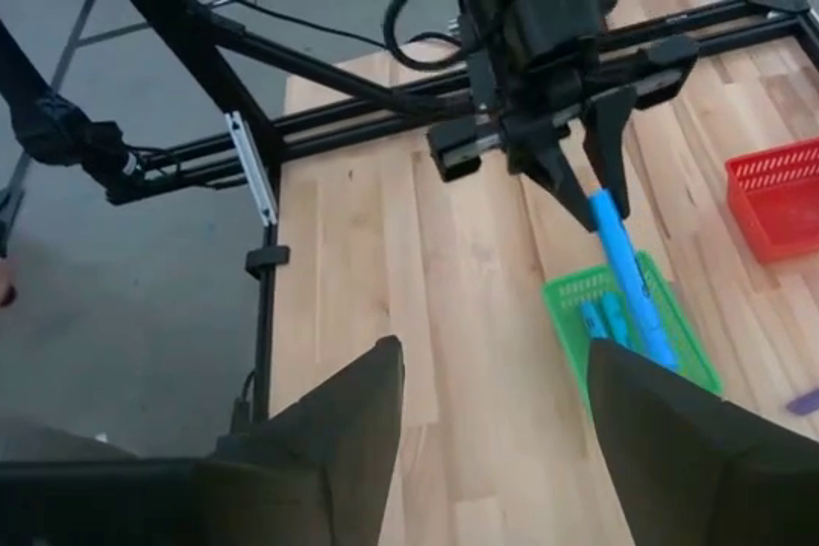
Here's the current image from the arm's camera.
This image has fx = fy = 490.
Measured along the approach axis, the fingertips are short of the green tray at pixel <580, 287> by 372 mm.
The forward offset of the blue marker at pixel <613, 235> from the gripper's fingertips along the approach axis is 198 mm.
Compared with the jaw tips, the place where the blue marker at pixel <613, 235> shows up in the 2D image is higher.
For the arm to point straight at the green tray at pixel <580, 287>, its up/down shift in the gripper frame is 132 mm down.
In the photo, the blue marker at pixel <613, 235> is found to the right of the gripper.
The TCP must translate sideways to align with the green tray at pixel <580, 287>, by 120 mm right.
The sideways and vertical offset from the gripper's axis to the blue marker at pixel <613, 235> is 89 mm right and 28 mm down.
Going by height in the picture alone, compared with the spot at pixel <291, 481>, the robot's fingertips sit higher.
